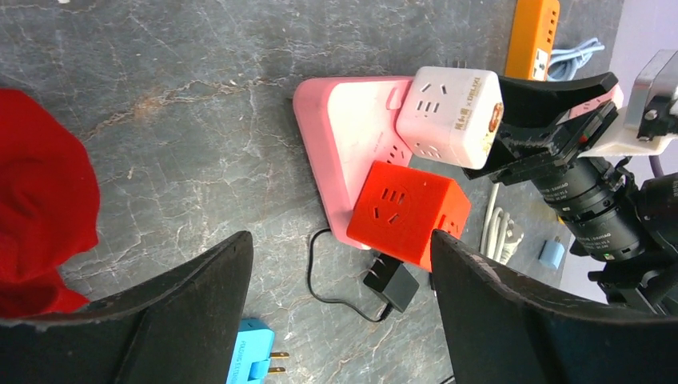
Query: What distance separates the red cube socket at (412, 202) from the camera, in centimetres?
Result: That's 22.3 cm.
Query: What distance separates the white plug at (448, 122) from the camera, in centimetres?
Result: That's 23.2 cm.
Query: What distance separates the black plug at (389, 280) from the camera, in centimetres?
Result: That's 31.4 cm.
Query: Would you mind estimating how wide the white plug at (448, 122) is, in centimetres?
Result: 7.2 cm or so.
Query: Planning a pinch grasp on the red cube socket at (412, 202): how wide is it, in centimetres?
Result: 8.0 cm, roughly.
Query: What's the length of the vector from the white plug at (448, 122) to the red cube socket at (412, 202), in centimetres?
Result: 6.0 cm or so.
